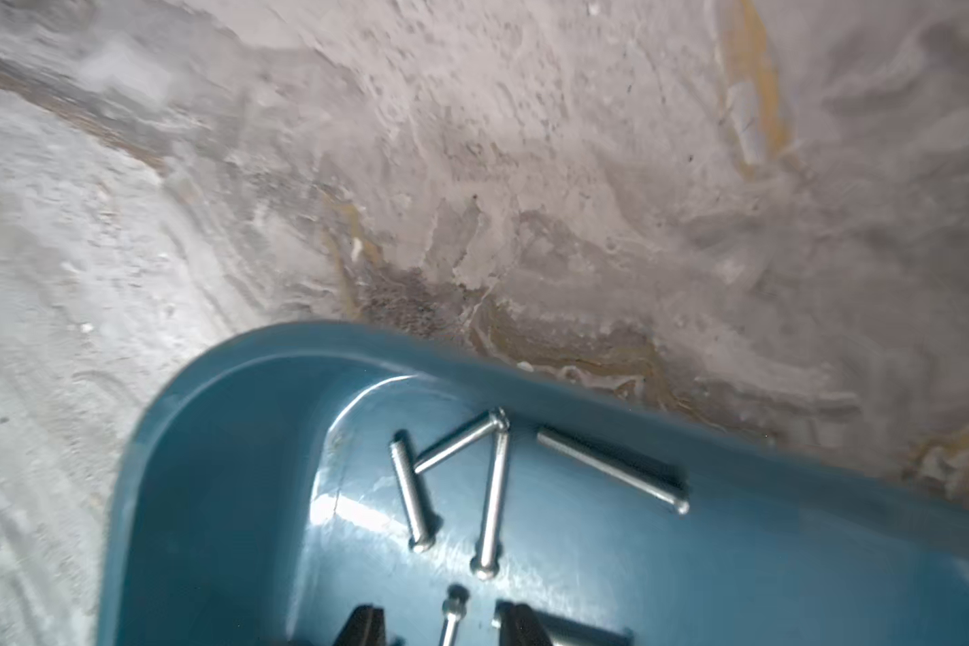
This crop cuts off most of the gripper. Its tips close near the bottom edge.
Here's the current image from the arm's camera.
To be level with the screws at pixel (x=448, y=644), the gripper must still advance 3.4 centimetres.
Relative to where the jaws point in the wrist view, the screws at pixel (x=448, y=644) are 5.6 centimetres down.
